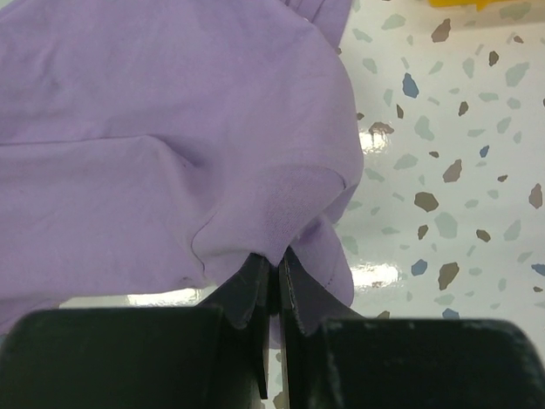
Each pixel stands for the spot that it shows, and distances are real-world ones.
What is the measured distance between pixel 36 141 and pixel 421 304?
362 mm

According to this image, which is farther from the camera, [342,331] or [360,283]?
[360,283]

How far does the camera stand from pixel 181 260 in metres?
0.288

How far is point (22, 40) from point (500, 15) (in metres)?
0.401

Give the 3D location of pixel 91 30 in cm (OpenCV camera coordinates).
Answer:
(-15.1, -14.6, 28.7)

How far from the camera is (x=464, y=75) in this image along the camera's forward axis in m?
0.288

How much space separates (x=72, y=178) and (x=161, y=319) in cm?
30.6

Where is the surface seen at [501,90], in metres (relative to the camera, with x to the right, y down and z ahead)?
(0.195, -0.097, 0.287)

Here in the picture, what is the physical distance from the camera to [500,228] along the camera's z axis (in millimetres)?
290

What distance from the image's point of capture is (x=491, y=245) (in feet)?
0.952

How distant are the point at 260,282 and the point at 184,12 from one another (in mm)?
266

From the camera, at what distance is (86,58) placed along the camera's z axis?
289 mm

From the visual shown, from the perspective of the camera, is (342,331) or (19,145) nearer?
(342,331)

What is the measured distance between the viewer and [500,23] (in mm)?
286

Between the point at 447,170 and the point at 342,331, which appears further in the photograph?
the point at 447,170

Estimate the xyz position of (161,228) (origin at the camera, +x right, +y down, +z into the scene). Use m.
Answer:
(-0.093, 0.020, 0.289)

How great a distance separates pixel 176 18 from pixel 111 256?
0.678 ft

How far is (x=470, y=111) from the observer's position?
0.947 ft

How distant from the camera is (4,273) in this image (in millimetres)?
294

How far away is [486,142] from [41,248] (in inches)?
15.52

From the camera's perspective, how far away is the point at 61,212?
0.296 m
